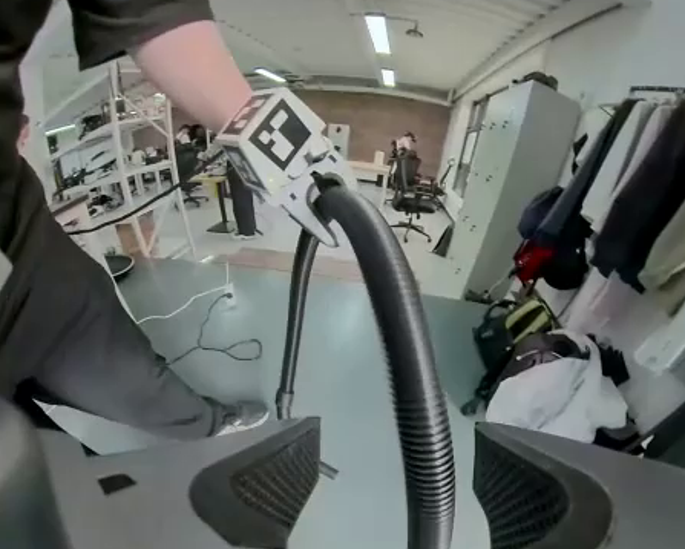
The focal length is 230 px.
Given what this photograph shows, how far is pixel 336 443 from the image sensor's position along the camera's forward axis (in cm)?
71.3

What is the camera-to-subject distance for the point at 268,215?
3.866 metres

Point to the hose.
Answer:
(422,390)

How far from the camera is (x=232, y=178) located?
2.414 m

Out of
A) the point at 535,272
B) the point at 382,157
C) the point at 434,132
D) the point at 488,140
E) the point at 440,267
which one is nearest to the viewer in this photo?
the point at 535,272

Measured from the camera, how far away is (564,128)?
1058mm

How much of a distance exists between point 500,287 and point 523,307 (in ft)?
3.687

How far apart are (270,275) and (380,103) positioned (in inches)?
246.57

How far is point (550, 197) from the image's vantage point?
92.2 cm

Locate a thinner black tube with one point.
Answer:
(293, 328)

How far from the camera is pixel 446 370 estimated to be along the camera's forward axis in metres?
0.982

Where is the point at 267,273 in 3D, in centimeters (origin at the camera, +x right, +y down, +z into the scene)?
(-51.7, -1.2, 162.3)

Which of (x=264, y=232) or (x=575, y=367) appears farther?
(x=264, y=232)

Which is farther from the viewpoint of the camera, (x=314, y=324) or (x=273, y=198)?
(x=314, y=324)

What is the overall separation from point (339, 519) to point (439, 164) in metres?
7.232

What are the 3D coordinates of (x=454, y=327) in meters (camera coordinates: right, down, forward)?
(0.662, 0.307, 1.245)

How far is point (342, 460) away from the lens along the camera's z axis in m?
0.657

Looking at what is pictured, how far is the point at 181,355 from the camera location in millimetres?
1030

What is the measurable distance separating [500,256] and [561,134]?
107.2cm
